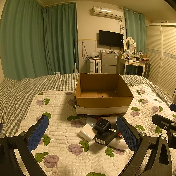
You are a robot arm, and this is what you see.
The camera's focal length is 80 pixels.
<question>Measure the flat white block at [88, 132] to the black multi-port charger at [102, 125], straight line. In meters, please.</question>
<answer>0.053</answer>
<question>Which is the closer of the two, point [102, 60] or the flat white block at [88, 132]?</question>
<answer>flat white block at [88, 132]</answer>
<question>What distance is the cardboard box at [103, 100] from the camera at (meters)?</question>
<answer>0.277</answer>
